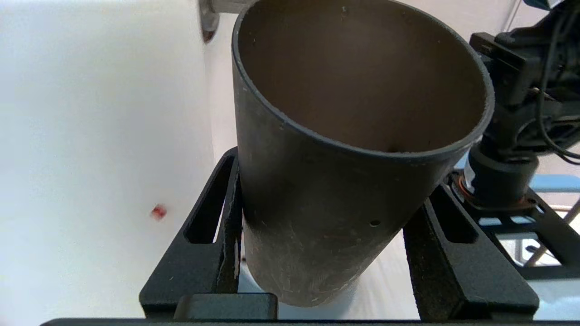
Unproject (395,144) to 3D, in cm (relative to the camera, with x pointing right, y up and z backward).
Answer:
(5.3, 1.1, -15.2)

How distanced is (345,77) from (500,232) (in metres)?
0.386

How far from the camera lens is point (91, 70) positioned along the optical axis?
125mm

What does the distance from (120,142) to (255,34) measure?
0.087 m

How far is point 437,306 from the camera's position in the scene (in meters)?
0.103

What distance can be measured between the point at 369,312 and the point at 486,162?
276 millimetres

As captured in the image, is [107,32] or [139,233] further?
[139,233]

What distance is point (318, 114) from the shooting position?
16.8 centimetres

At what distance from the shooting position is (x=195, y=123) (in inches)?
6.80

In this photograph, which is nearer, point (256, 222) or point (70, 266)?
point (256, 222)

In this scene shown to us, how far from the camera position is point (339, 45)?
5.66 inches

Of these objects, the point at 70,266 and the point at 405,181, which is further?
the point at 70,266

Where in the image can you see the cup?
(344, 149)

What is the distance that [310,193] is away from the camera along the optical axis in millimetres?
92

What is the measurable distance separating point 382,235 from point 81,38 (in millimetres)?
144

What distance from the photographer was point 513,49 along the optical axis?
0.318 m

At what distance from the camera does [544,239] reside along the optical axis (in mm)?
388

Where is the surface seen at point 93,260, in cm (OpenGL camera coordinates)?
(-12.1, -5.8, -17.6)
